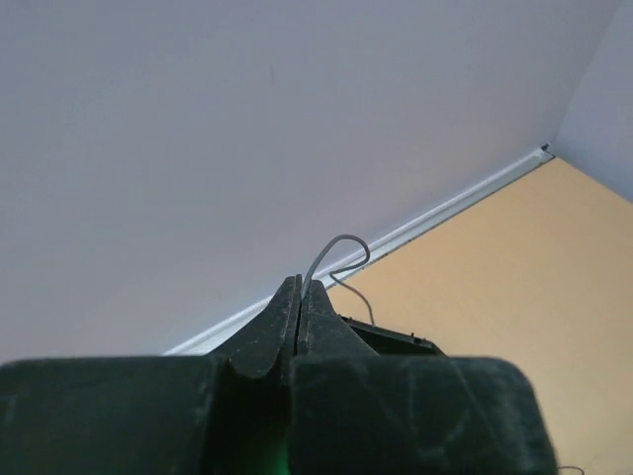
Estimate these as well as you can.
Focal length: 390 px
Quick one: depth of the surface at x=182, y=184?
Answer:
approx. 14.4 inches
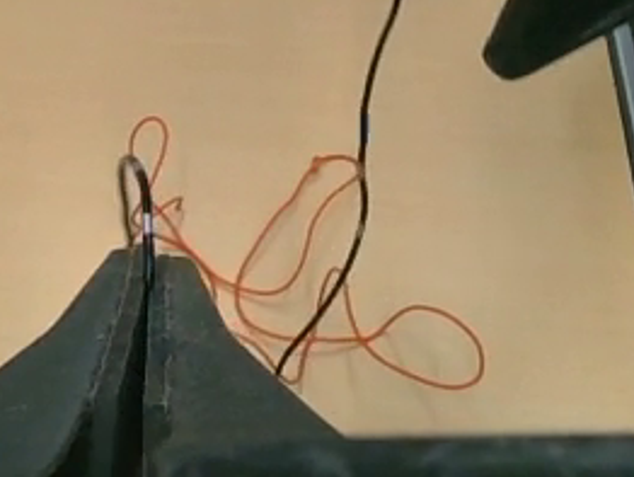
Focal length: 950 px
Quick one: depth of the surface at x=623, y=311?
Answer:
approx. 18.2 inches
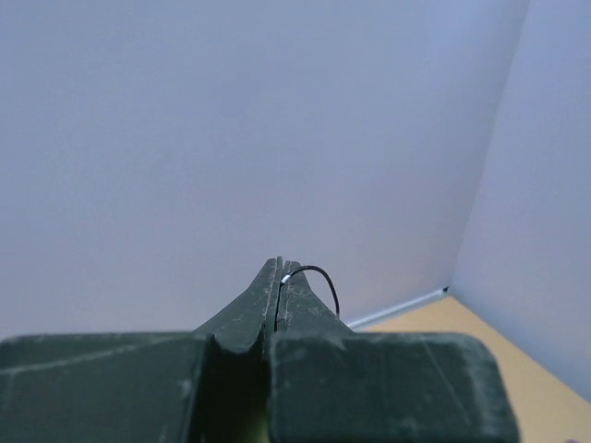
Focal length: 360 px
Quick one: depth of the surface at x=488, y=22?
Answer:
approx. 25.8 inches
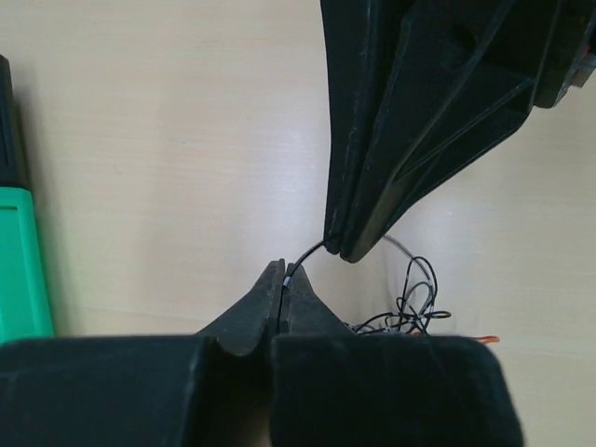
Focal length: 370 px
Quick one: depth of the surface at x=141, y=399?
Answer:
approx. 1.2 inches
